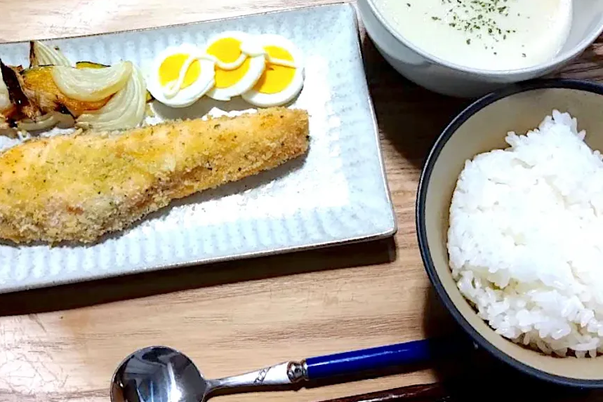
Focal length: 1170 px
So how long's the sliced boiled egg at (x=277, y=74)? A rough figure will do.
37 mm, roughly.
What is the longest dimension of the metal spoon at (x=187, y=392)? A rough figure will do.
I'd put the metal spoon at (x=187, y=392) at 164 mm.
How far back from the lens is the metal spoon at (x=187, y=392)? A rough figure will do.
About 547 mm from the camera.
